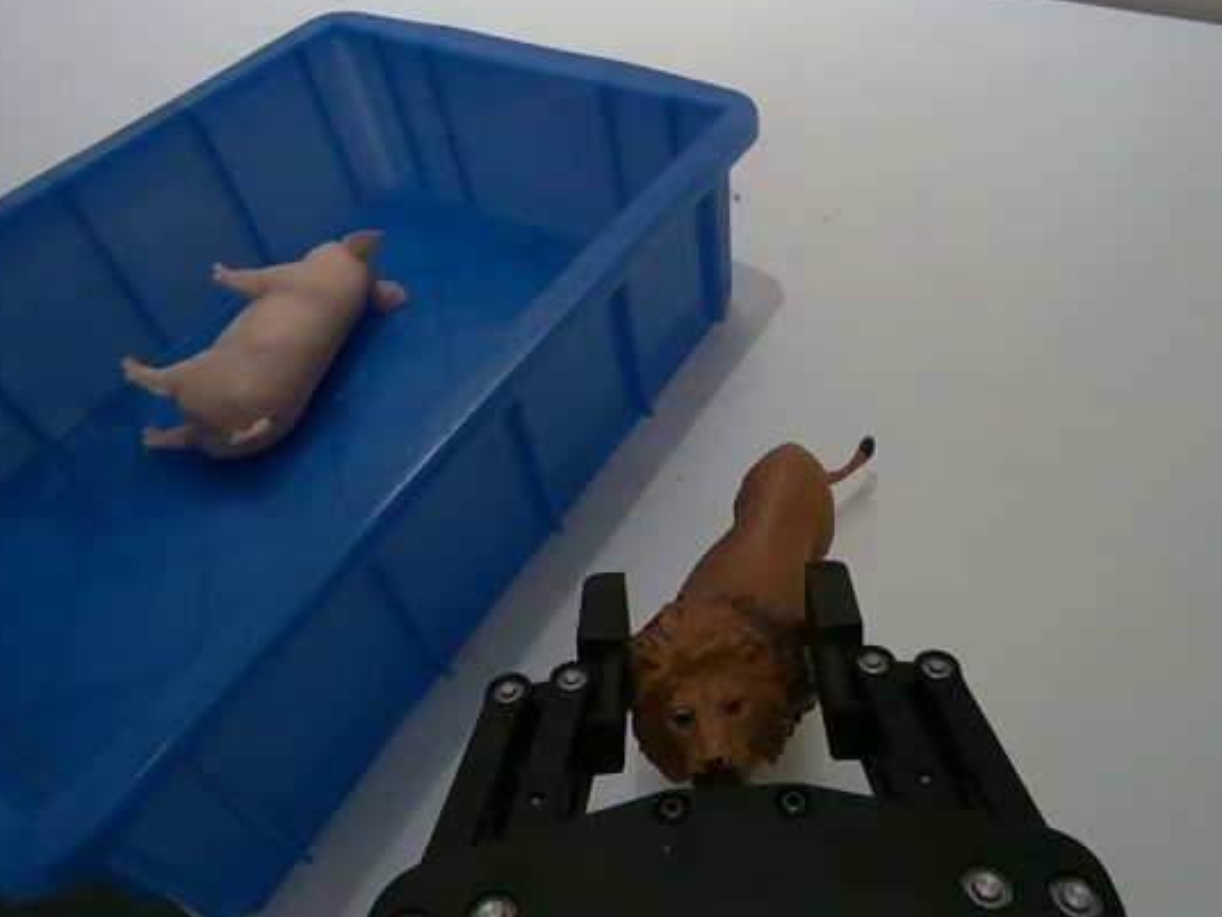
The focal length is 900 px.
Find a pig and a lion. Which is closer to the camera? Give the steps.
Pig: pixel (265, 352), depth ≈ 25.9 cm
Lion: pixel (742, 623), depth ≈ 16.2 cm
Comparison: 16.2 < 25.9
Answer: lion
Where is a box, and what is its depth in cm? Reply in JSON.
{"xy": [630, 318], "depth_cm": 24.1}
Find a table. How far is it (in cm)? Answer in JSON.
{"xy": [1106, 279], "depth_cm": 30.5}
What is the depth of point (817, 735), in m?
0.204
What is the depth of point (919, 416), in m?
0.269
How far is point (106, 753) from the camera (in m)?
0.139
